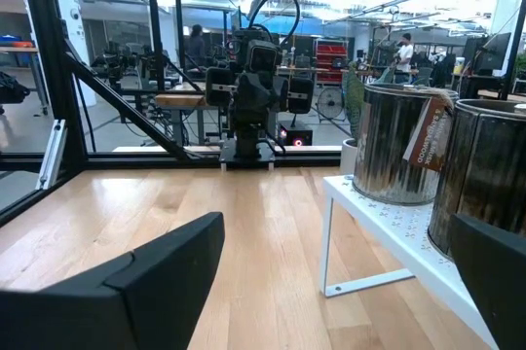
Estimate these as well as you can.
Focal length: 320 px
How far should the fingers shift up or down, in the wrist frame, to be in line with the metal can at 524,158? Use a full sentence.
The up/down move of the end effector in its own frame that lines it up with the metal can at 524,158 is 0.8 centimetres up.
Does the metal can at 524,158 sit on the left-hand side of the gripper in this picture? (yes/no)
no
